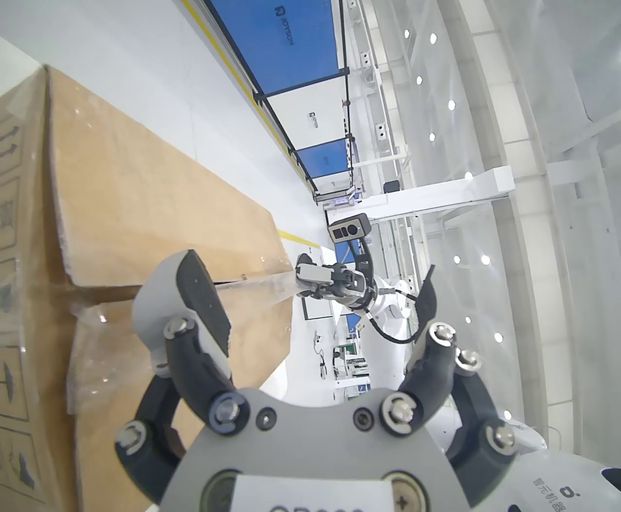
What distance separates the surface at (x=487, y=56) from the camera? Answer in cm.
409 centimeters.
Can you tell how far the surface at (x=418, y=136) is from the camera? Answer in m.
5.84 meters.
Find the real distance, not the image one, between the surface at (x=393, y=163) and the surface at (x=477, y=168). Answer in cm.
201 centimeters.
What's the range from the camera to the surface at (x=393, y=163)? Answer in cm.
616 centimeters.
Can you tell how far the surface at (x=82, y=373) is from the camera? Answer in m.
0.10 meters.
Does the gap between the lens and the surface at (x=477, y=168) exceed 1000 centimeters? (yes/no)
No.
